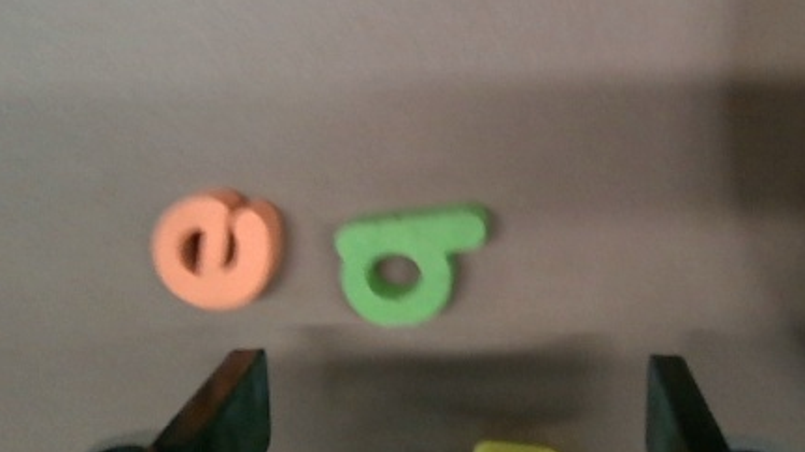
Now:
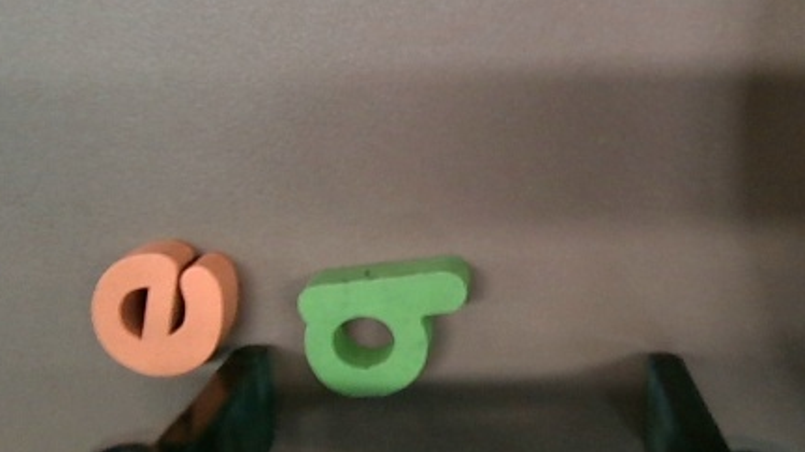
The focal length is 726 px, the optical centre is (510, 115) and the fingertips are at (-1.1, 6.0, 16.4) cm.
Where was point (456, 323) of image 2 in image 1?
[476, 259]
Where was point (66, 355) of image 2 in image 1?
[128, 296]
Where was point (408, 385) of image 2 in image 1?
[435, 315]
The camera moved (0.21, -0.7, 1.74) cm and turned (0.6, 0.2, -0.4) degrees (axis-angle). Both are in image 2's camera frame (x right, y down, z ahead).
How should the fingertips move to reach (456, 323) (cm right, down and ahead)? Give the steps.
In image 1: (476, 259)
Lens distortion: small
Corrected for the turn = (476, 259) rotated by (-0.6, -0.2, 0.4) degrees = (472, 267)
Parallax in y = 267 − 323 = -56 px
Pixels from centre = 267 − 115 = 152 px
Depth = (focal length × move down − pixels from centre × move ahead) ÷ parallax = (726 × (-0.7) − 152 × 1.74) ÷ (-56) = (-508.2 − 264.48) ÷ (-56) = -772.68 ÷ (-56) = 13.8 cm
Right of the camera = (x − centre x) × depth ÷ focal length = (456 − 510) × 13.8 ÷ 726 = -1.0 cm
Down from the camera = (y − centre y) × depth ÷ focal length = (323 − 115) × 13.8 ÷ 726 = 4.0 cm
From the fingertips = (right, down, depth) − fingertips = (-1.0, 4.0, 13.8) − (-1.1, 6.0, 16.4) = (0.1, -2.0, -2.6) cm
Between the fingers? no
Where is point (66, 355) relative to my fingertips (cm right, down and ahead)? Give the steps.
In image 1: (128, 296)
Lens distortion: small
Corrected for the turn = (128, 296) rotated by (-0.6, -0.2, 0.4) degrees = (122, 302)
Parallax in x = 122 − 66 = 56 px
Pixels from centre = 122 − 510 = -388 px
Depth = (focal length × move right − pixels from centre × move ahead) ÷ parallax = (726 × 0.21 − (-388) × 1.74) ÷ 56 = (152.46 − (-675.12)) ÷ 56 = 827.58 ÷ 56 = 14.8 cm
Right of the camera ≈ -9.2 cm
Down from the camera ≈ 5.0 cm
From the fingertips = (right, down, depth) − fingertips = (-9.2, 5.0, 14.8) − (-1.1, 6.0, 16.4) = (-8.1, -1.0, -1.6) cm
Between the fingers? no
